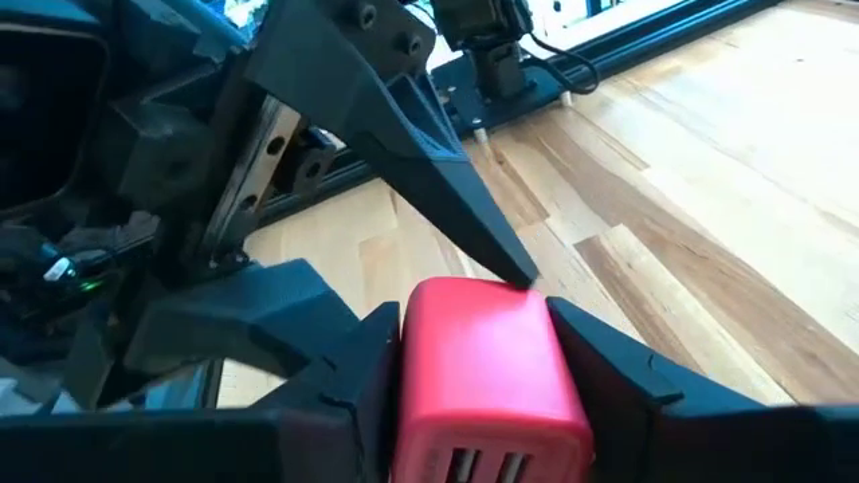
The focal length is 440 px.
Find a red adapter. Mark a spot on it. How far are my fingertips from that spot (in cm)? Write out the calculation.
Where the fingertips would meet: pixel (481, 314), depth ≈ 10.9 cm
Red adapter: pixel (493, 423), depth ≈ 6.7 cm
Forward = object depth - fingertip depth = 6.7 - 10.9 = -4.2 cm
Right of the fingertips ≈ -0.2 cm
Down from the fingertips ≈ 1.0 cm
Distance = √(forward² + right² + down²) = √((-4.2)² + (-0.2)² + 1.0²) = 4.3 cm
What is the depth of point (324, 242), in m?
0.47
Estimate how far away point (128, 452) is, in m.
0.04
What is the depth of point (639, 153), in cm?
40.5
